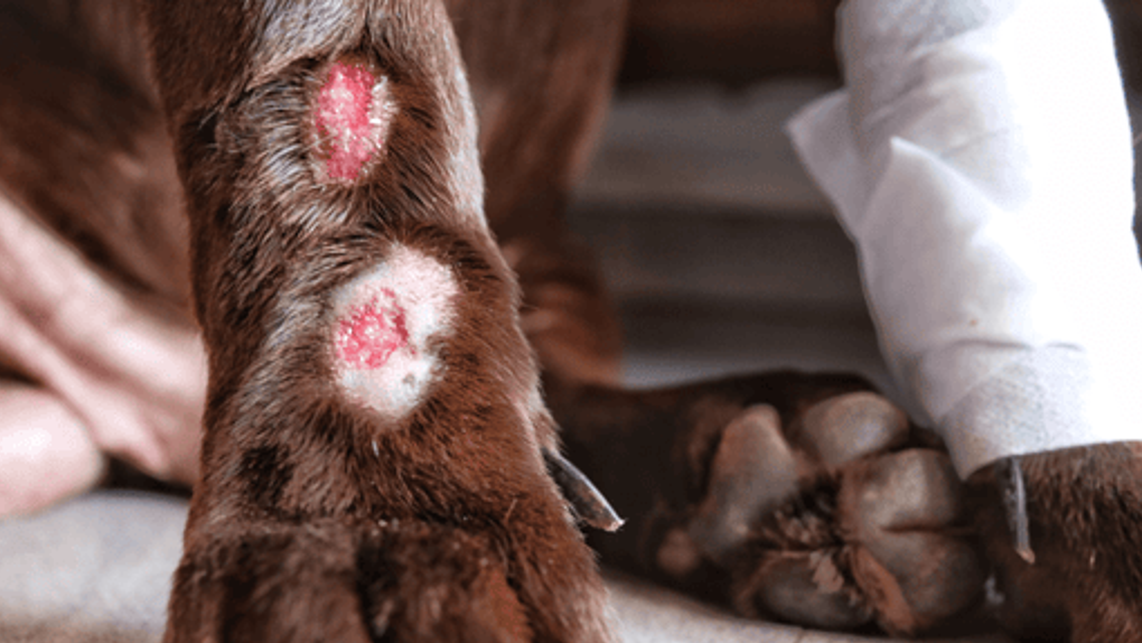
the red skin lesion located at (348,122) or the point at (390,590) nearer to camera point at (390,590)
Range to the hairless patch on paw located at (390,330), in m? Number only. 0.204
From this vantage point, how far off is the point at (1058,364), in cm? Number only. 23.2
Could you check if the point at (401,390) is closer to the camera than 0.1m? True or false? False
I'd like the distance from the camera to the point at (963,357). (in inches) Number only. 9.6
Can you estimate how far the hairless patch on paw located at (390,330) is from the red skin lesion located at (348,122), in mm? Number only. 37
